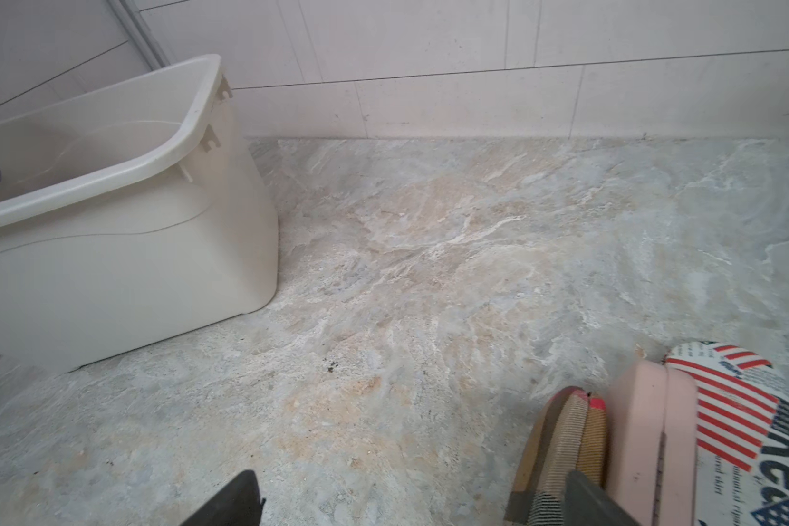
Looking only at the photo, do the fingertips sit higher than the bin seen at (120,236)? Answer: Nope.
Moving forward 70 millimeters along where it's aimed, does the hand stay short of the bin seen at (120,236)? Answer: Yep
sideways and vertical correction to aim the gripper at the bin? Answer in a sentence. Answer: Centering the claw on the bin means moving it 212 millimeters to the left and 23 millimeters up.
